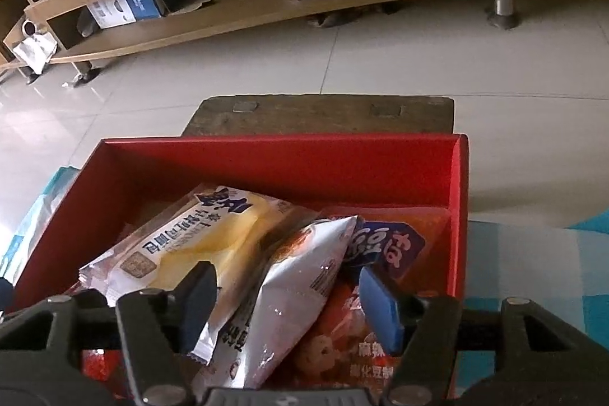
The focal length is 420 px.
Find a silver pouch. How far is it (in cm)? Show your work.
Location: (289, 302)
Edge pixels: (257, 292), (309, 329)
Size in the image = √((309 - 257)² + (329 - 292)²) = 64 px
Actual size ≈ 3.3 cm
Depth = focal length · actual size / size in the image = 420 · 3.3 / 64 = 21.7 cm
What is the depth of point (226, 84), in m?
0.869
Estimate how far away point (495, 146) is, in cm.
57.6
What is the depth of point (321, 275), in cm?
21.6
